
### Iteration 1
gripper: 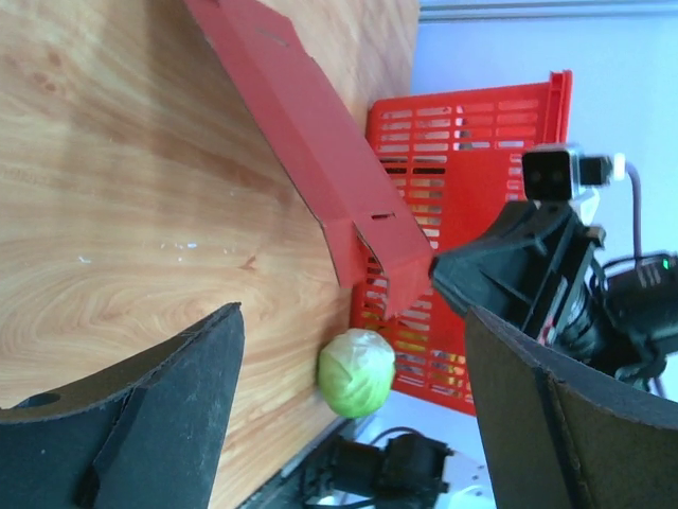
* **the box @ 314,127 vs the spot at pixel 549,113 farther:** spot at pixel 549,113
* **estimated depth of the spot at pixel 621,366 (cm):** 35.2
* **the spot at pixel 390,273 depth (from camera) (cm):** 21.2
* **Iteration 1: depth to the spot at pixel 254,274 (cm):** 36.9

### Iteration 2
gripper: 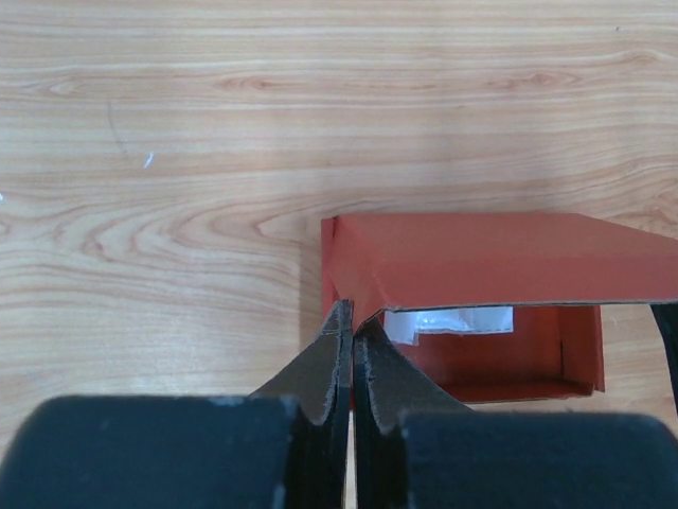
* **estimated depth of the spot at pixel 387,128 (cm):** 22.7
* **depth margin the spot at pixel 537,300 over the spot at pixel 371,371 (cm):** 2.5

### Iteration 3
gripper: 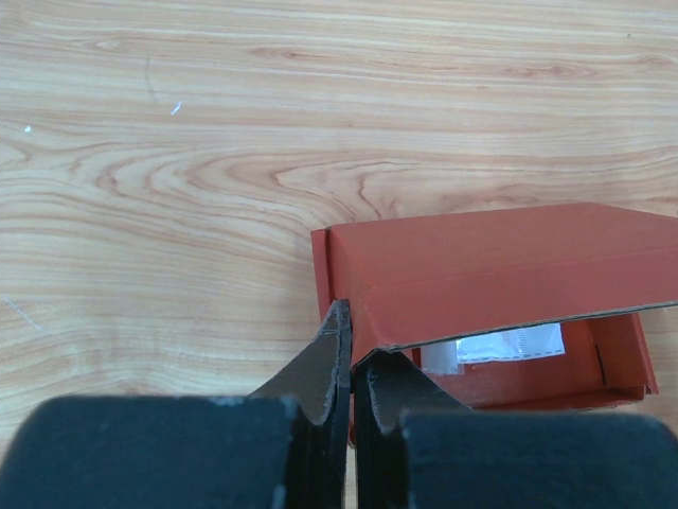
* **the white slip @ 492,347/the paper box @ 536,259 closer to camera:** paper box
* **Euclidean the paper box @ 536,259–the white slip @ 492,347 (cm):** 8.7
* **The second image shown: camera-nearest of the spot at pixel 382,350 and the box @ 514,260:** spot at pixel 382,350

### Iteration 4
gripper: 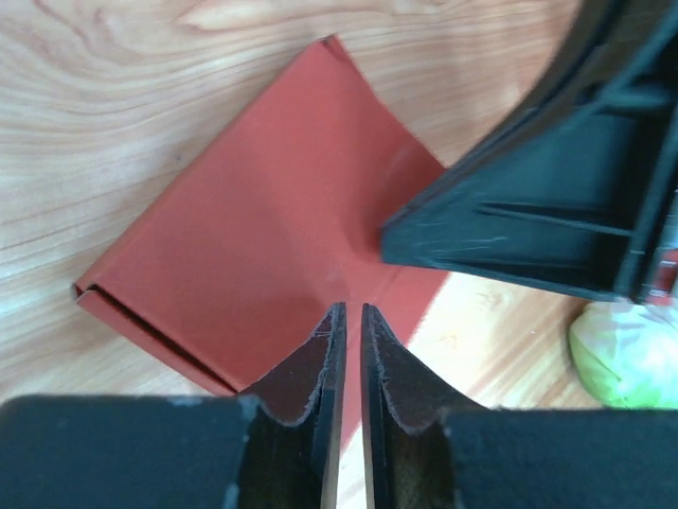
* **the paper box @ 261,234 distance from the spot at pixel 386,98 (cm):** 11.4
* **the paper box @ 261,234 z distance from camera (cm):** 15.3
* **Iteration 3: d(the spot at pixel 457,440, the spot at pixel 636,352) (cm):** 19.3
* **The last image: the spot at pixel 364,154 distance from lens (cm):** 17.4
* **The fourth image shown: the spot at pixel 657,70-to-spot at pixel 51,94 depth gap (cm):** 2.7
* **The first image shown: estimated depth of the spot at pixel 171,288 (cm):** 27.4
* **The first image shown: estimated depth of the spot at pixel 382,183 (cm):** 27.5
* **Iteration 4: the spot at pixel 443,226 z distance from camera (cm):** 15.1
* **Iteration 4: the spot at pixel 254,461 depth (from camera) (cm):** 3.6
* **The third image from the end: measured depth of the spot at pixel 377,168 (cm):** 22.7
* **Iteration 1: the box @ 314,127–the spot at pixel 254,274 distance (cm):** 16.3
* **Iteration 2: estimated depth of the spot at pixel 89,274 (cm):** 20.9
